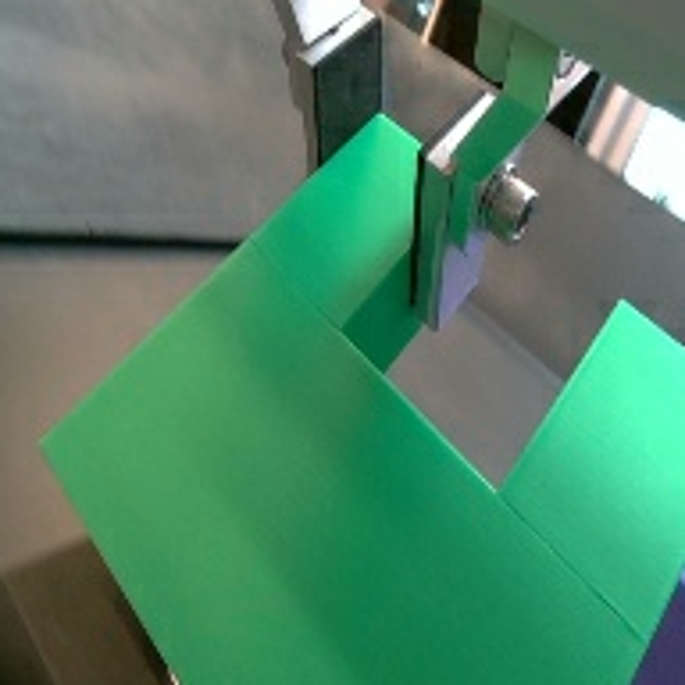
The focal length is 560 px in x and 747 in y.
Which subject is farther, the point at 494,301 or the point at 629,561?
the point at 494,301

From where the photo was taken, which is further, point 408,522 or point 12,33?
point 12,33

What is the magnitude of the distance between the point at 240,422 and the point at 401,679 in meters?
0.046

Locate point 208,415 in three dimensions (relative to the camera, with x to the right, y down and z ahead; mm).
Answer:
(-26, 11, 109)

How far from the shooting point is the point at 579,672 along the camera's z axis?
85mm

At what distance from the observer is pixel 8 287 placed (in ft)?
0.808

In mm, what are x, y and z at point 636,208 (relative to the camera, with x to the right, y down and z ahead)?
(263, -90, 487)

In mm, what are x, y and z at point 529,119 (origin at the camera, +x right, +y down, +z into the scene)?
(38, -34, 112)

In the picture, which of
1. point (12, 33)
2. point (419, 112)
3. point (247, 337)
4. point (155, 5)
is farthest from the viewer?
point (419, 112)

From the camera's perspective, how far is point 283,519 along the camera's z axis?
0.099m

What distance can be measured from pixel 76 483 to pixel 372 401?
0.187 ft

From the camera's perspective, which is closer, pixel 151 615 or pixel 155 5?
pixel 151 615

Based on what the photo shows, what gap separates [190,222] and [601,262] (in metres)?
0.362

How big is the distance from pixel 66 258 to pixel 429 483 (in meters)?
0.244

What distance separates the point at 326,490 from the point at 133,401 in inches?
1.63

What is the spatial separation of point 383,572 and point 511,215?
0.195 ft

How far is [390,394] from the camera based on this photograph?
0.357 feet

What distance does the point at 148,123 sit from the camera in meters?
0.339

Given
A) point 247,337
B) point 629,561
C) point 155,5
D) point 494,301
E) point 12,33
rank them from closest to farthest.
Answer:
point 629,561
point 247,337
point 12,33
point 155,5
point 494,301

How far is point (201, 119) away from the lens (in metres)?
0.375

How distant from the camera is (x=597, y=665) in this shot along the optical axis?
85mm

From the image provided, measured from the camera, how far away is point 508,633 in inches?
3.48

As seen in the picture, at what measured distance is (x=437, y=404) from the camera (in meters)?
0.360
